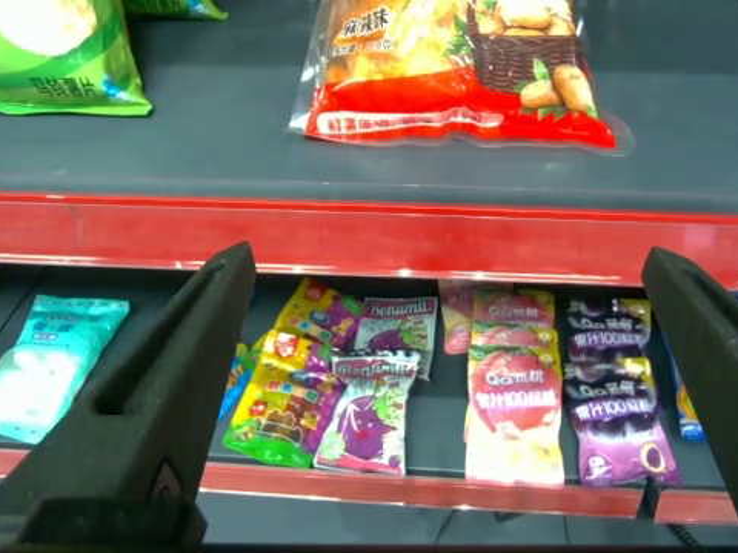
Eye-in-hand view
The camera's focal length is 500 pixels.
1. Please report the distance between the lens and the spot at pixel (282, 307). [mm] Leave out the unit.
738
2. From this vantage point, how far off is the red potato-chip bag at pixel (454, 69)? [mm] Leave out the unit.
274
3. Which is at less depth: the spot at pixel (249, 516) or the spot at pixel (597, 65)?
spot at pixel (597, 65)
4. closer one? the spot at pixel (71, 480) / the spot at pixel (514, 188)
spot at pixel (71, 480)
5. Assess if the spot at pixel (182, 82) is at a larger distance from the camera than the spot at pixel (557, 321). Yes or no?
No
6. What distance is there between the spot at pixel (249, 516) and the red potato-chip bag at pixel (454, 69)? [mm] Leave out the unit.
878
